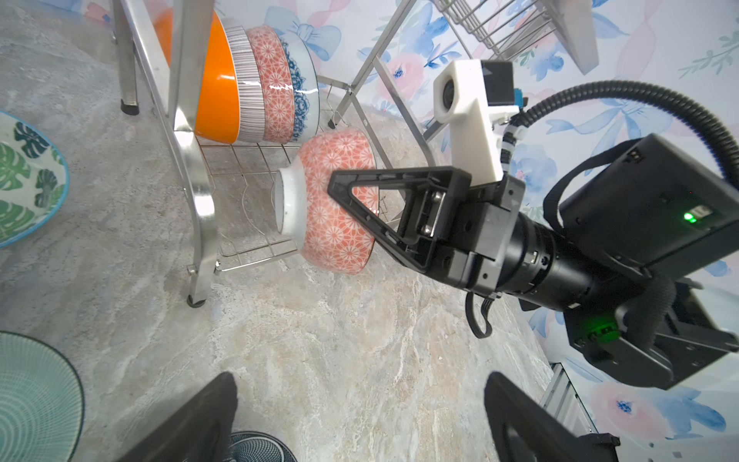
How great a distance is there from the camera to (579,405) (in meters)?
0.64

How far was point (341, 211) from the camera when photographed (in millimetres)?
176

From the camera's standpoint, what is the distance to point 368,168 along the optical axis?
183mm

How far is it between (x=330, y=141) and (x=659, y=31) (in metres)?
0.75

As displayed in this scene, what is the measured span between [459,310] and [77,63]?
64.6 centimetres

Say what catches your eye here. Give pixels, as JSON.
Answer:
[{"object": "teal bowl", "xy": [32, 400]}, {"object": "leaf bowl", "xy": [23, 179]}]

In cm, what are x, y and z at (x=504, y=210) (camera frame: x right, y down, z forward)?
(8.0, -1.4, 14.7)

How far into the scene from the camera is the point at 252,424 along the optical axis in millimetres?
248

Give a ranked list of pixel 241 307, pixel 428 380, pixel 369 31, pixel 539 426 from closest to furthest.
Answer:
pixel 539 426 → pixel 241 307 → pixel 428 380 → pixel 369 31

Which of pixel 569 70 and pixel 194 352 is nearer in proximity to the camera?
pixel 194 352

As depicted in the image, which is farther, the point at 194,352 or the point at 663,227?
the point at 194,352

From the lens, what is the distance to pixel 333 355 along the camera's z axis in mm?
324

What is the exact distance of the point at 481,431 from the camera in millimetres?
417

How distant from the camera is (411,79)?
665mm

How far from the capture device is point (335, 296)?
0.36m

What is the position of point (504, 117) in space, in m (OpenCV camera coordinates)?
(0.096, -0.076, 0.177)

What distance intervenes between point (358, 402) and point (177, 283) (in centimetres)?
24.1

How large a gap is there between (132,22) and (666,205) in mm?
345
